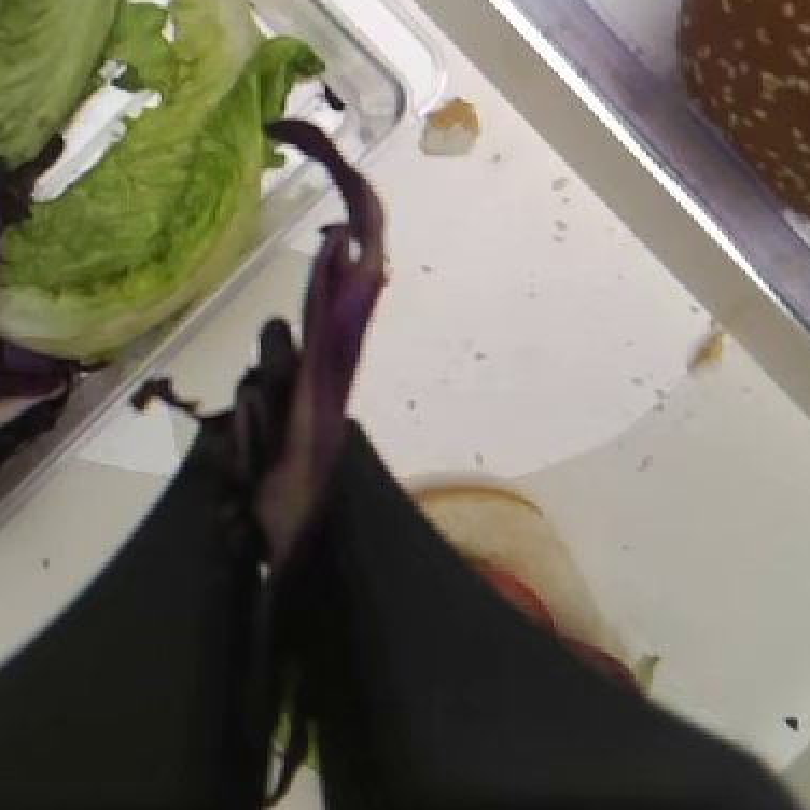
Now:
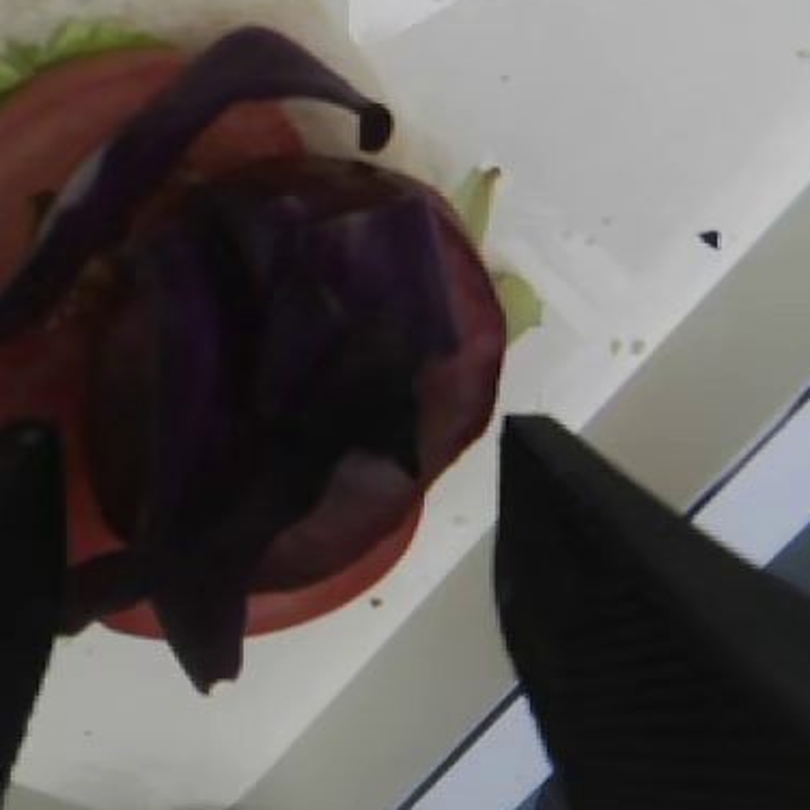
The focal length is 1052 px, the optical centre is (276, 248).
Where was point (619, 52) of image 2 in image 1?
[732, 595]
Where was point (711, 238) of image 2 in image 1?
[793, 722]
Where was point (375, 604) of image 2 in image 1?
out of view
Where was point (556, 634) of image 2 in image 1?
on the gripper
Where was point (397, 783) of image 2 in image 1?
out of view
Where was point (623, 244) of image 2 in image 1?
[736, 717]
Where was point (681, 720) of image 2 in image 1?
on the gripper
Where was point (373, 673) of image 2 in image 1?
out of view
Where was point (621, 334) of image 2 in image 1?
hidden
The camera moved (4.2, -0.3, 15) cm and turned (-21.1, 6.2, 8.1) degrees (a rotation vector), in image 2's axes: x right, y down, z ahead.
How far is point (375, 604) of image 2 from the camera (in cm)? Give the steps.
Match in image 1: out of view, so can't triangulate
Estimated depth ≈ 21.5 cm
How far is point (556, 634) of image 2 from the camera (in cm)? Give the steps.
Match in image 1: it moves with the camera, so can't triangulate
Estimated depth ≈ 9.2 cm
